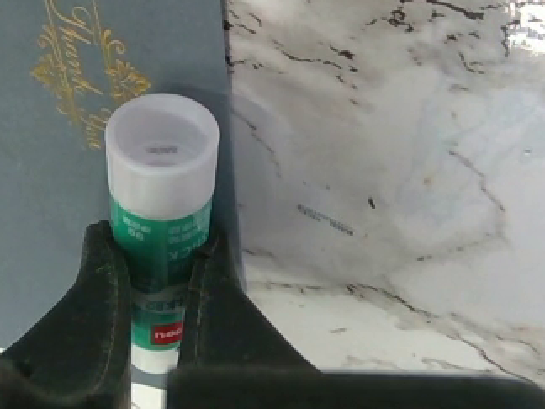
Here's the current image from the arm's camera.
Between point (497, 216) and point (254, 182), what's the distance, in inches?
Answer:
1.8 inches.
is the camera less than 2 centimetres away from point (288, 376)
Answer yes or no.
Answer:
No.
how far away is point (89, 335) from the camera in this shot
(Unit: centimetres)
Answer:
8.7 centimetres.
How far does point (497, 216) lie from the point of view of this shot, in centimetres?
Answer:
12.8 centimetres.
